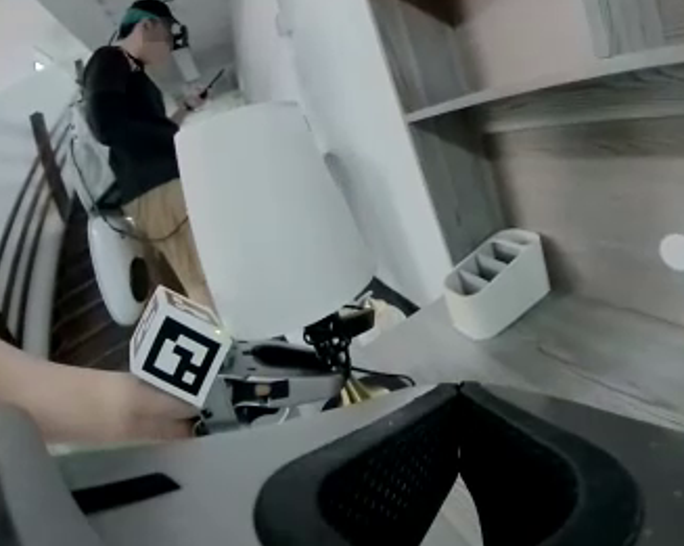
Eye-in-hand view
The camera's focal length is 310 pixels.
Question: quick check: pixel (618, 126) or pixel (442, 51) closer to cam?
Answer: pixel (618, 126)

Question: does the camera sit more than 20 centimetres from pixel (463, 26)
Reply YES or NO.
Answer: YES

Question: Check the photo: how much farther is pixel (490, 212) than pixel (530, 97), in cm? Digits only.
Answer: 17.9

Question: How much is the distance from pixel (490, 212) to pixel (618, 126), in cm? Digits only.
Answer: 27.8

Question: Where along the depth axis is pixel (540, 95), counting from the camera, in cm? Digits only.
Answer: 30.1

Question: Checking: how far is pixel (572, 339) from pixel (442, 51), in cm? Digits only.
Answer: 47.7

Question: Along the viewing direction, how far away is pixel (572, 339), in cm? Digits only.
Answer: 35.4

